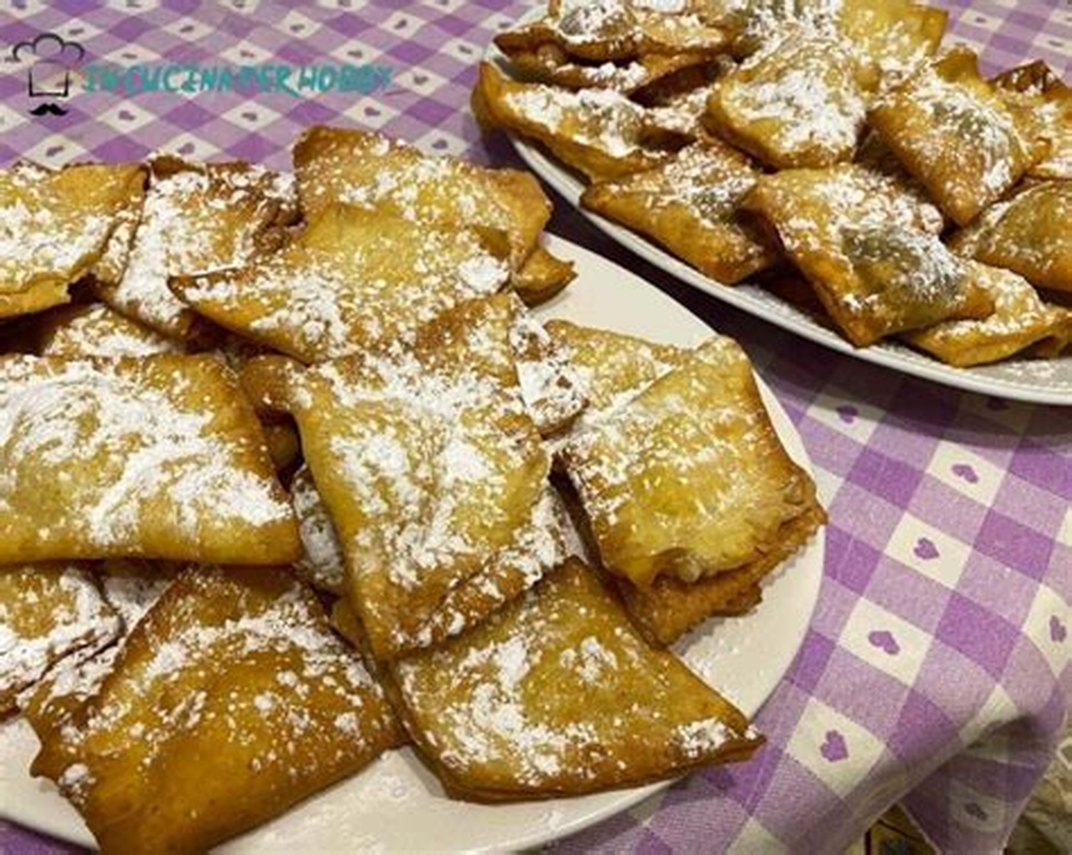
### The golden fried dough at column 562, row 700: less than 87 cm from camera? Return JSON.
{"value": true}

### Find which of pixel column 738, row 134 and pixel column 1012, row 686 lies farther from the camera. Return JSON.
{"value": "pixel column 738, row 134"}

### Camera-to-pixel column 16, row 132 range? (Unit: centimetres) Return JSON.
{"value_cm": 58.5}

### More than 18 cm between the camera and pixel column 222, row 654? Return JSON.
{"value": true}

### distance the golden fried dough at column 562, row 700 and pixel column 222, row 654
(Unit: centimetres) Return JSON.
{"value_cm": 8.1}

